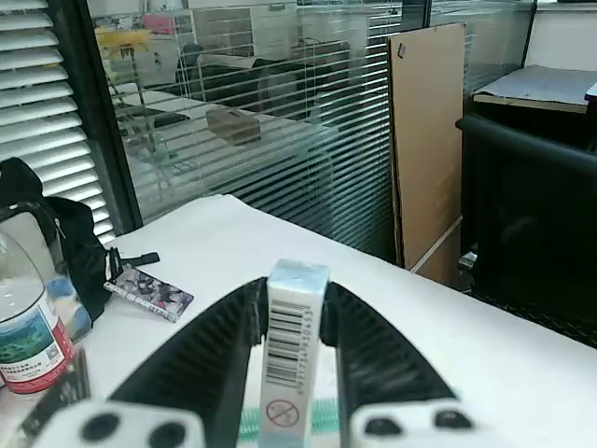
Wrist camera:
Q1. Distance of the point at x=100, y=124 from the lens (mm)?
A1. 660 millimeters

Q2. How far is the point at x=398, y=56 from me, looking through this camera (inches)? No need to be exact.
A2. 42 inches

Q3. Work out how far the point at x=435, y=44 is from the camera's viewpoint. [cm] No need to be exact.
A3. 121 centimeters

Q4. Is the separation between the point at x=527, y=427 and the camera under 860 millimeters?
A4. yep

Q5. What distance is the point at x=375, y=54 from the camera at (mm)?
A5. 1140 millimeters

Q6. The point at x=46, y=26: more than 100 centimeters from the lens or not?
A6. nope

